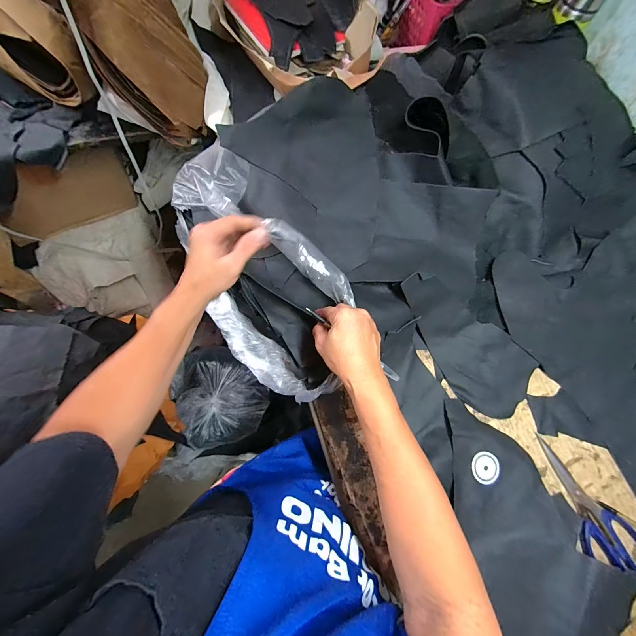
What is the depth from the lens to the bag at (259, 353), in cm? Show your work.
Edges: (171, 195), (337, 383)
Physical span parallel to the image plane ~ 36.0 cm
Span in the image = sqrt((337 - 171)**2 + (383 - 195)**2) = 251 px
Focal length ~ 290 px
Distance = focal length * physical span / span in the image = 290 * 36.0 / 251 = 41.6 cm
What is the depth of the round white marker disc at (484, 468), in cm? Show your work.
Edges: (485, 451), (485, 485)
Physical span parallel to the image plane ~ 4.7 cm
Span in the image = 485 - 451 = 34 px
Distance = focal length * physical span / span in the image = 290 * 4.7 / 34 = 40.1 cm
